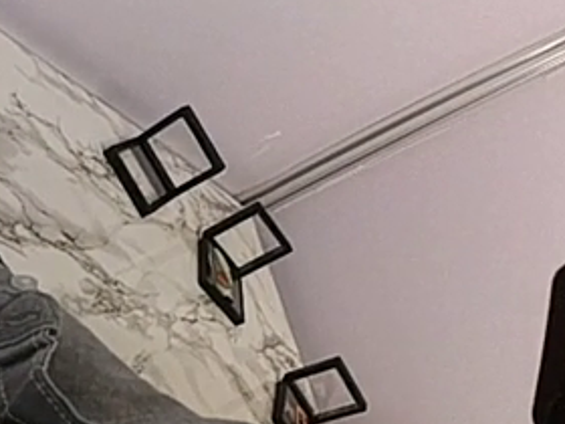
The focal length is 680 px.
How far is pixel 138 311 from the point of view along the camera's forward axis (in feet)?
1.654

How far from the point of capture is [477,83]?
2.897ft

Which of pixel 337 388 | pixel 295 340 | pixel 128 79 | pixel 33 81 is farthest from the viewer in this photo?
pixel 295 340

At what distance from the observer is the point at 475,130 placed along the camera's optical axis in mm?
890

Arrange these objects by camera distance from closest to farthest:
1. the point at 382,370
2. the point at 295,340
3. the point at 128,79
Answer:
1. the point at 128,79
2. the point at 382,370
3. the point at 295,340

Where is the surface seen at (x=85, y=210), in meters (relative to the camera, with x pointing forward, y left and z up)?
(0.504, 0.149, 0.002)

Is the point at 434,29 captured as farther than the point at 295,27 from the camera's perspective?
Yes

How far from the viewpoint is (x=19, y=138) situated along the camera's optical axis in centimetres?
46.5

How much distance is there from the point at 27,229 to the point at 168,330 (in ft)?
0.529

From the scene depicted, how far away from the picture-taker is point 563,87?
0.861 meters

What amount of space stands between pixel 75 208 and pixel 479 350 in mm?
519

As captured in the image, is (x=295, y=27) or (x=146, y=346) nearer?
(x=146, y=346)

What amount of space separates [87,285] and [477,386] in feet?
1.685

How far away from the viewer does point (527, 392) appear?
2.462ft

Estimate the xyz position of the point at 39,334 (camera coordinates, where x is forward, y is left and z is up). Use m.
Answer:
(0.221, 0.084, -0.041)

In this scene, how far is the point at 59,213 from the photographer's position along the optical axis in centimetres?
46.9

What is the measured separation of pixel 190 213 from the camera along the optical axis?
2.335ft

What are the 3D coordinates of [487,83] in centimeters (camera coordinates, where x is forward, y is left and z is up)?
(88.1, -27.4, 17.5)

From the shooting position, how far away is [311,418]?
715mm

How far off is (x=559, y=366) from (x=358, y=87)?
68.7cm

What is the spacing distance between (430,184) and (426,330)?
192mm

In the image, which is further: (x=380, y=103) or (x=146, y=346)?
(x=380, y=103)

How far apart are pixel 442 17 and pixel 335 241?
1.076 feet
